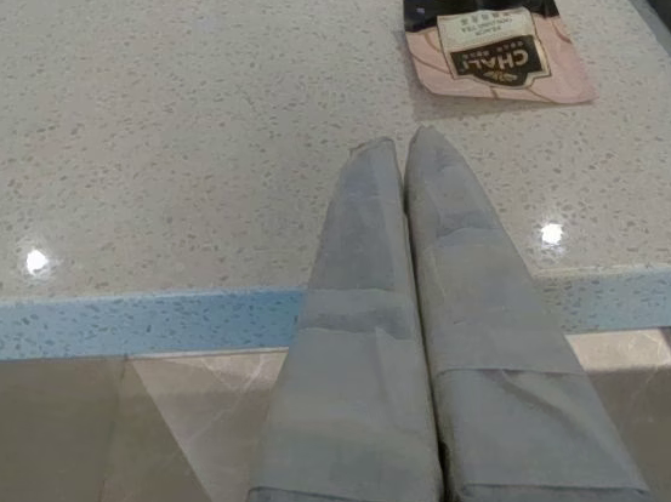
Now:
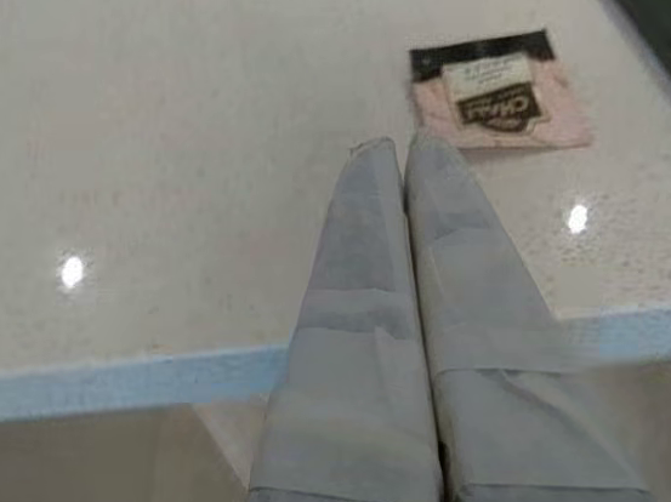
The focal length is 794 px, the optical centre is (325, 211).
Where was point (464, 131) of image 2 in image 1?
[458, 80]
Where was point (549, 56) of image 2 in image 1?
[552, 12]
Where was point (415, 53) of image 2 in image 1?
[409, 1]
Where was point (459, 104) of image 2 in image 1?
[454, 55]
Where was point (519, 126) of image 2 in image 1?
[518, 80]
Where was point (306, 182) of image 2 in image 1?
[284, 125]
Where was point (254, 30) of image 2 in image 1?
out of view
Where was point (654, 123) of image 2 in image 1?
[661, 85]
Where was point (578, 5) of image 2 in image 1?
out of view
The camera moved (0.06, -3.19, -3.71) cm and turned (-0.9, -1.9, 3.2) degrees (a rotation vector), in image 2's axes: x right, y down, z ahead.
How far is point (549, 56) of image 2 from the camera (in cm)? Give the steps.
Same point in image 1: (552, 12)
Lens distortion: small
With the camera's turn undone = (552, 12) rotated by (0.9, 1.9, -3.2) degrees = (570, -17)
Parallax in y = -17 - 56 = -73 px
Pixels from centre = -17 - 211 = -228 px
Depth = (focal length * move down - pixels from centre * move ahead) / parallax = (794 * (-3.19) - (-228) * (-3.71)) / (-73) = (-2532.86 - 845.88) / (-73) = -3378.74 / (-73) = 46.3 cm
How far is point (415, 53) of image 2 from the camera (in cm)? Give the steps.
Same point in image 1: (409, 1)
Lens distortion: small
With the camera's turn undone = (409, 1) rotated by (0.9, 1.9, -3.2) degrees = (424, -18)
Parallax in y = -18 - 53 = -71 px
Pixels from centre = -18 - 211 = -229 px
Depth = (focal length * move down - pixels from centre * move ahead) / parallax = (794 * (-3.19) - (-229) * (-3.71)) / (-71) = (-2532.86 - 849.59) / (-71) = -3382.45 / (-71) = 47.6 cm
